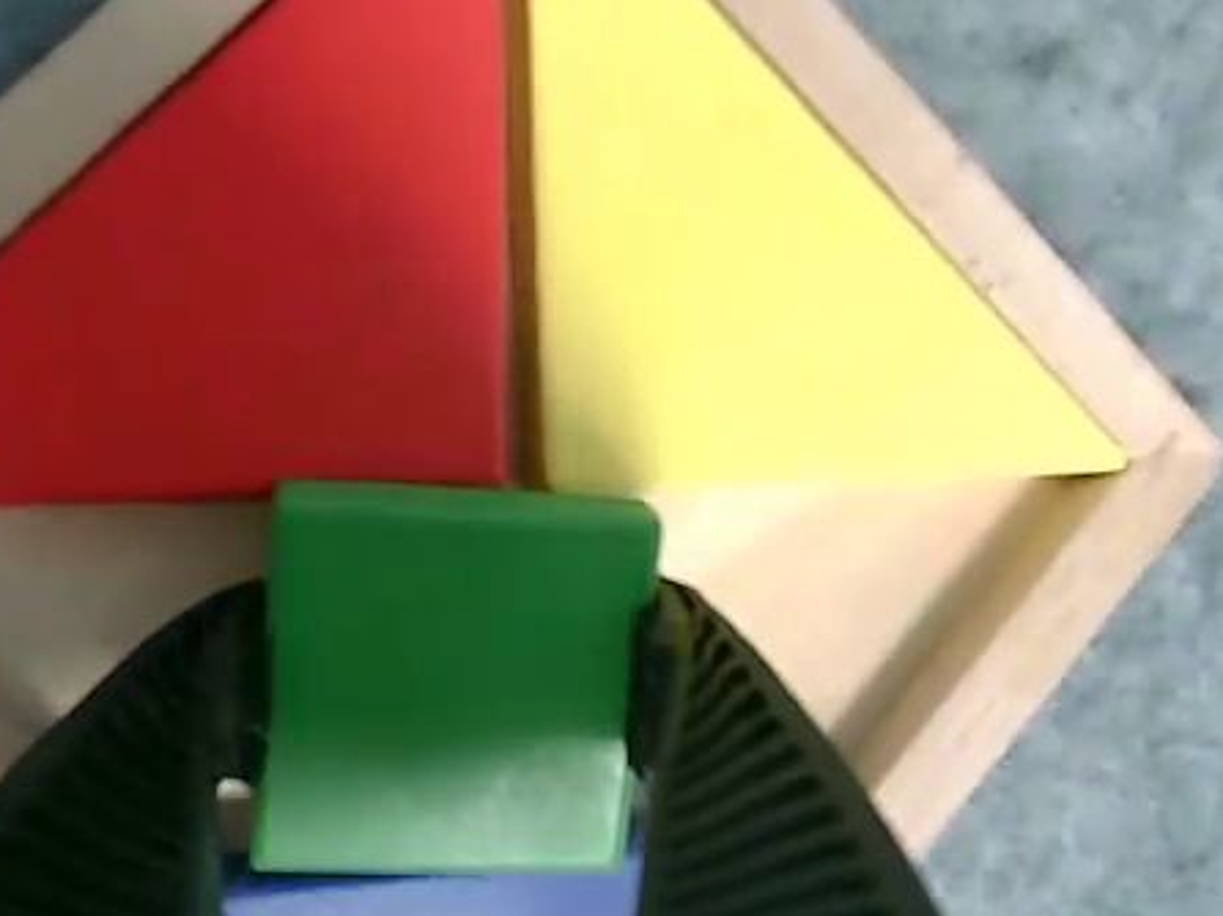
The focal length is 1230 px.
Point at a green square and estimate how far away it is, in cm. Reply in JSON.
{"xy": [451, 623], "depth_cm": 11.2}
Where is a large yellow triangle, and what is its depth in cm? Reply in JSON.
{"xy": [749, 316], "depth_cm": 13.0}
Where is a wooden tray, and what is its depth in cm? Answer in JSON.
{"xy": [925, 610], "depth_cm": 13.9}
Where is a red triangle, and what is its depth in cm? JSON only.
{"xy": [261, 294], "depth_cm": 11.7}
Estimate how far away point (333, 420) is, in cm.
11.8
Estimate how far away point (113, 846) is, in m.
0.09
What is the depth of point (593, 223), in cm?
12.5
